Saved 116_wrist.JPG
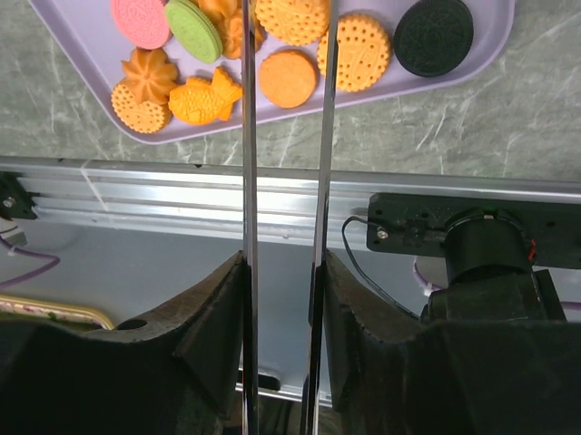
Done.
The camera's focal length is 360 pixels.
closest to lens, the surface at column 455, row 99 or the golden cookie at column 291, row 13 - the golden cookie at column 291, row 13
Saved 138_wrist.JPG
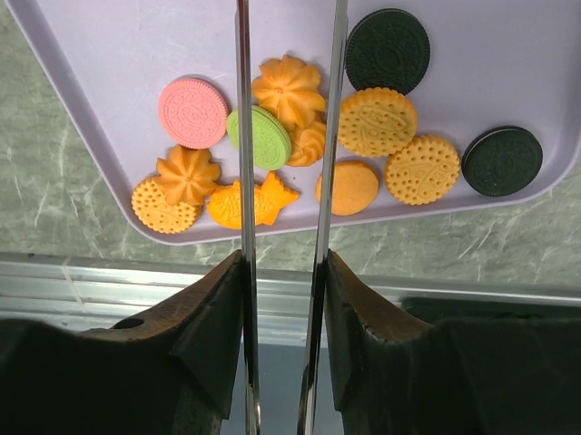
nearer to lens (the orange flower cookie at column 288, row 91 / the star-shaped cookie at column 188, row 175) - the orange flower cookie
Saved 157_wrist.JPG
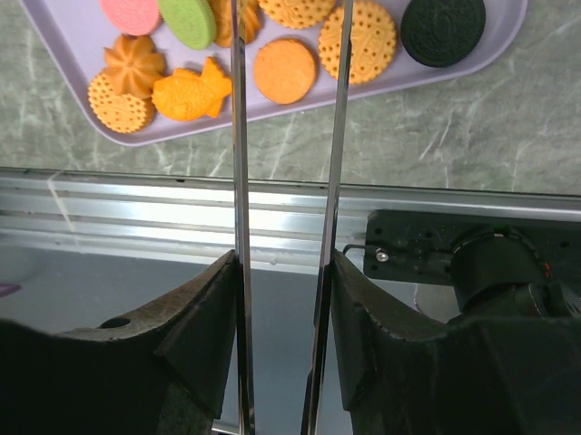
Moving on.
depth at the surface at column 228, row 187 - 31.1 cm
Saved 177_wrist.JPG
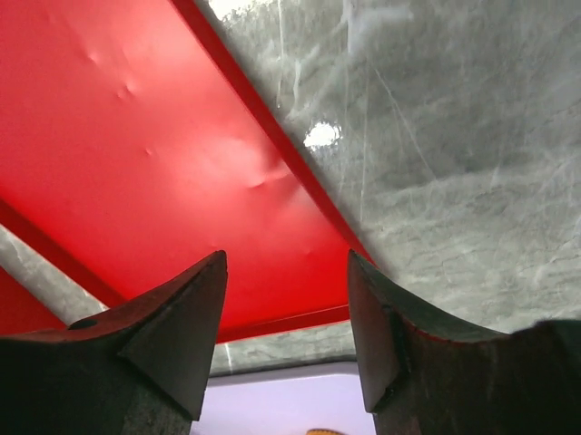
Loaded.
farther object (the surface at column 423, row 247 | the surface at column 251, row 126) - the surface at column 423, row 247
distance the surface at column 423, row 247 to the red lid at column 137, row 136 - 15.0 cm
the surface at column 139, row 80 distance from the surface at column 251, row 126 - 5.1 cm
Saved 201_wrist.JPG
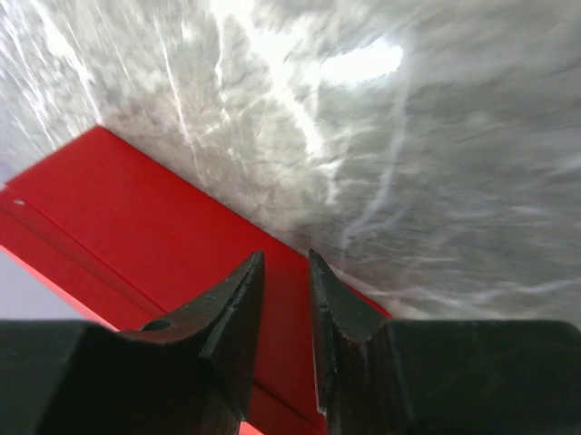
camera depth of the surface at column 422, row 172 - 9.2 cm
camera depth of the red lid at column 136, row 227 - 16.0 cm
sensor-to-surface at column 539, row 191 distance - 7.7 cm
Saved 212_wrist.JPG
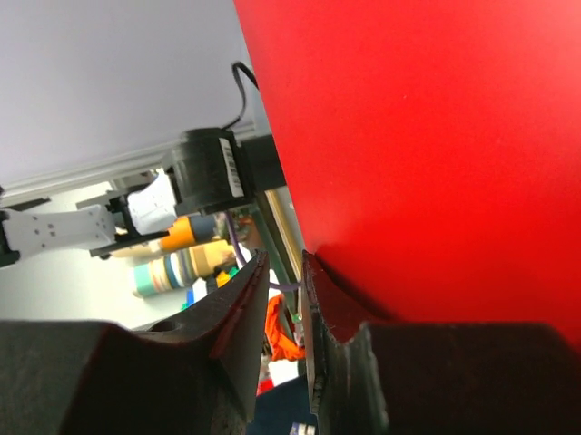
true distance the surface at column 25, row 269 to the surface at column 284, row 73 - 276.7 cm
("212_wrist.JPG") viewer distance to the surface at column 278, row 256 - 66.5 cm
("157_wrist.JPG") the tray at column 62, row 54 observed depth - 26.2 cm
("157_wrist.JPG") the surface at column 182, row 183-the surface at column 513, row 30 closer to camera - the surface at column 513, row 30
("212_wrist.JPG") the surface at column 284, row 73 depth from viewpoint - 12.6 cm
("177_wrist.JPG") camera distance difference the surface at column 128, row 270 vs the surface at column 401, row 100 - 11.0 cm
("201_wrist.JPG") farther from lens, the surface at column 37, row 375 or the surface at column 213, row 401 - the surface at column 213, row 401
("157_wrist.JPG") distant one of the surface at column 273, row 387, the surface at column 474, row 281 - the surface at column 273, row 387
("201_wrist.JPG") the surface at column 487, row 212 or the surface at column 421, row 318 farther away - the surface at column 421, row 318
